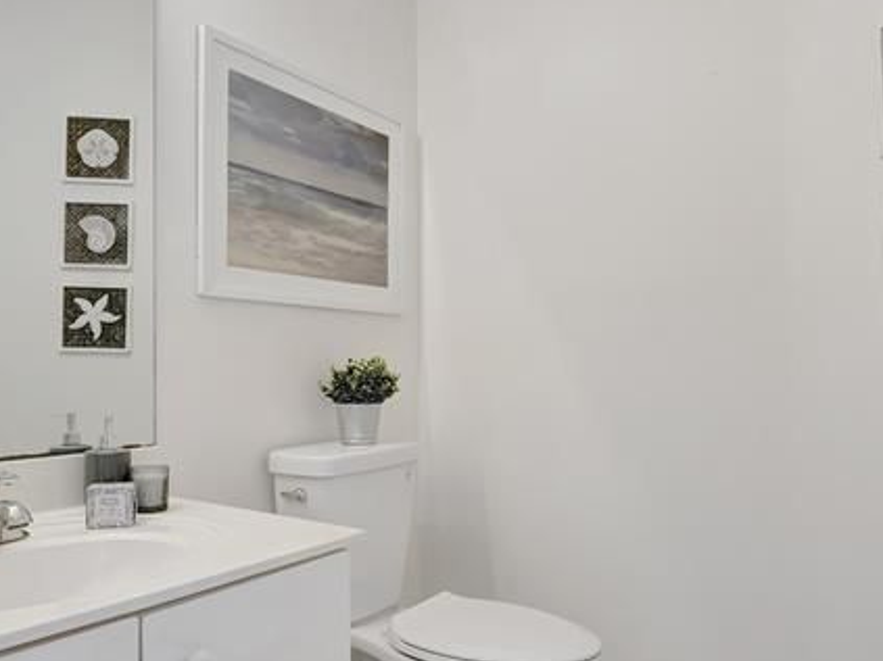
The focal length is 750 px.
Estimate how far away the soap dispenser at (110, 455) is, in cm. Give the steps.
Edges: (108, 414), (107, 483)
True size ≈ 12.3 cm
Size in the image = √((108 − 107)² + (483 − 414)²) = 69 px
Depth = focal length × true size / size in the image = 750 × 12.3 / 69 = 133.7 cm
